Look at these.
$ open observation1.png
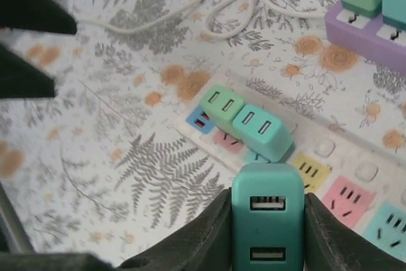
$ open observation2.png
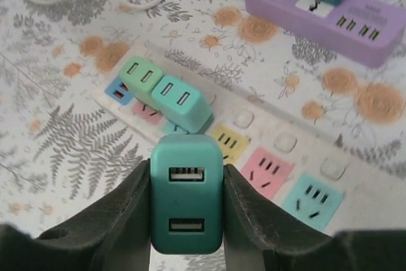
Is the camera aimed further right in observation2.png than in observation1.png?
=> Yes.
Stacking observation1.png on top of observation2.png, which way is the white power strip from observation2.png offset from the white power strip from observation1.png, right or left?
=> Left.
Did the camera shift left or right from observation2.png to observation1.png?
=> Left.
